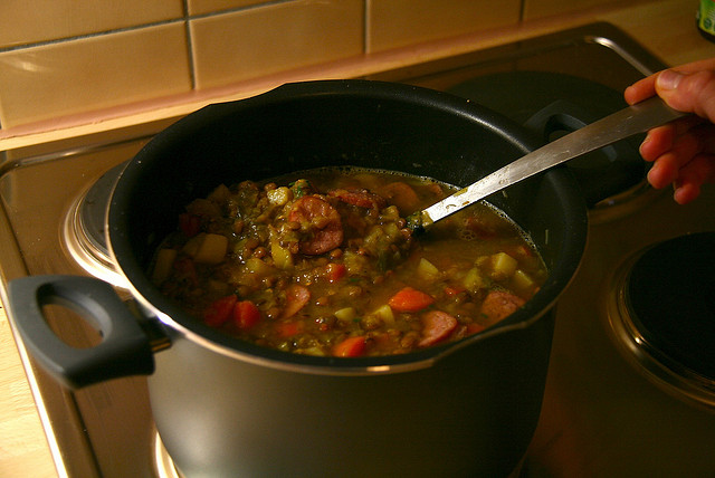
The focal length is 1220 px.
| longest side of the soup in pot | 0.213 metres |
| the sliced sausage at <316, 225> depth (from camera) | 0.674 metres |
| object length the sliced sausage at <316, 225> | 0.033 metres |
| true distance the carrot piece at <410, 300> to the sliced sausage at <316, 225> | 0.069 metres |
